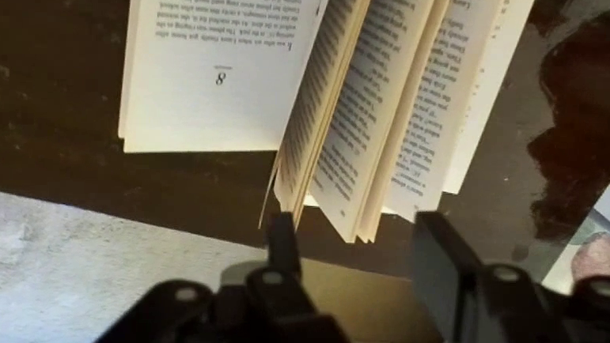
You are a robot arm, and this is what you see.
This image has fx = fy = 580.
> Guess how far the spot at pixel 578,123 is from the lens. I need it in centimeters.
45.5 centimeters.
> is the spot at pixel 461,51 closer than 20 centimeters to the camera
No.
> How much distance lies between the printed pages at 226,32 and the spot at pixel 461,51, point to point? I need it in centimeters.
13.2 centimeters.
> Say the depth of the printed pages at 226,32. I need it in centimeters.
33.7 centimeters.
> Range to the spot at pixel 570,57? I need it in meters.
0.424 meters.
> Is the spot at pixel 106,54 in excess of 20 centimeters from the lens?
Yes.
